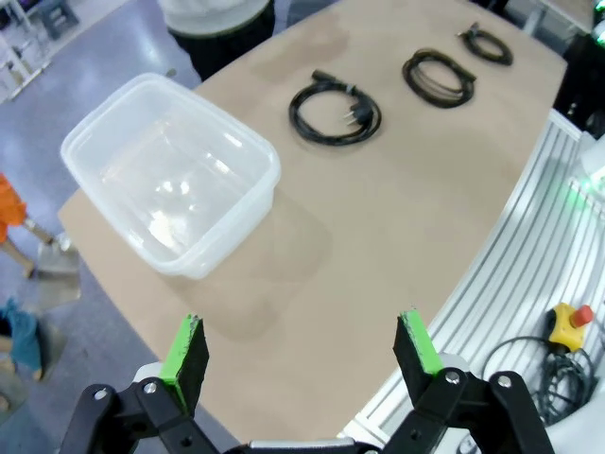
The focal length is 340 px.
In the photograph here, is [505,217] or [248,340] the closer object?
[248,340]

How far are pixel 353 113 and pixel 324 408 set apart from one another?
457mm

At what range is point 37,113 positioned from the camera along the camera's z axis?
1938 millimetres

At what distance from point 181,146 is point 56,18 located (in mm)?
3610

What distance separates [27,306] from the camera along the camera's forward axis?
53.40 inches

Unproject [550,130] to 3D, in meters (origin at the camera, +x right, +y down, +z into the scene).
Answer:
(0.714, -0.296, 0.764)

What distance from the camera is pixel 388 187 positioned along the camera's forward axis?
52.4cm

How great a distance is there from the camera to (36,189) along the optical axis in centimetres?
165.1

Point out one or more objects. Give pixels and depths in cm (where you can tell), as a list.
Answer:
- red emergency button (572, 319): 49.7 cm
- cables (336, 111)

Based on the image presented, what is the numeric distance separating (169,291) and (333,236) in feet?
0.822

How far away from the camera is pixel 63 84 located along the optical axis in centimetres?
203.2

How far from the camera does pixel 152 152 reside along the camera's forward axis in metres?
0.554

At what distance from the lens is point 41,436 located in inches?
43.10

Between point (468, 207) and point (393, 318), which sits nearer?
point (393, 318)

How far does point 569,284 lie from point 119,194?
3.048 feet

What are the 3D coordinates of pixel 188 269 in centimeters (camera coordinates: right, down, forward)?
(-13.3, 4.2, 38.7)

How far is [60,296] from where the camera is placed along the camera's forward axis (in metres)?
1.378

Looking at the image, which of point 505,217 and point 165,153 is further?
point 505,217
